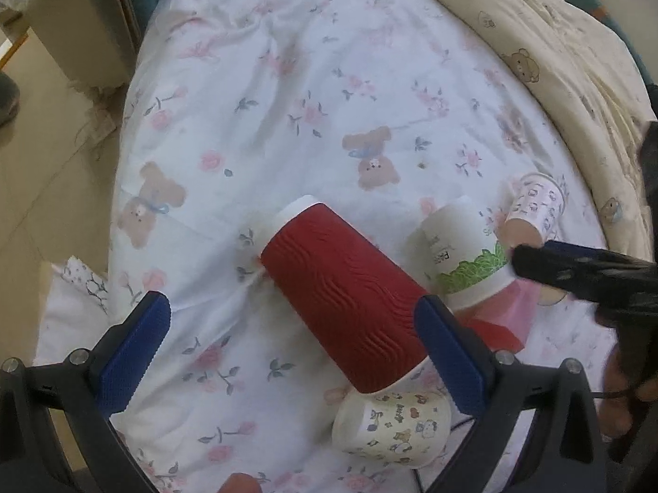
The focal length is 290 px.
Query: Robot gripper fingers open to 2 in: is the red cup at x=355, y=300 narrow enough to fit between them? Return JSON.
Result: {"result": false}
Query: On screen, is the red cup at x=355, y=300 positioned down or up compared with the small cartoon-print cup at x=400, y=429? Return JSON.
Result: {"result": "up"}
